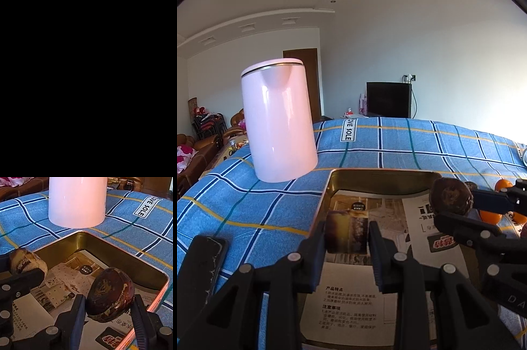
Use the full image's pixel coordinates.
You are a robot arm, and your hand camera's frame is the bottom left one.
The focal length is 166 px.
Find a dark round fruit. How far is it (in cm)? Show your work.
Pixel: (110, 294)
Endpoints: (97, 321), (123, 271)
Apparent span = √((123 - 97)² + (321 - 271)²) = 56 px
Physical span ≈ 3.9 cm
Depth = focal length × physical span / apparent span = 166 × 3.9 / 56 = 11.6 cm
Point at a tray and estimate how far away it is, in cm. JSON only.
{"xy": [155, 300], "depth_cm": 15.2}
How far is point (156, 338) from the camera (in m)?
0.071
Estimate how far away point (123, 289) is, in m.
0.107
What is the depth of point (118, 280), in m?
0.113
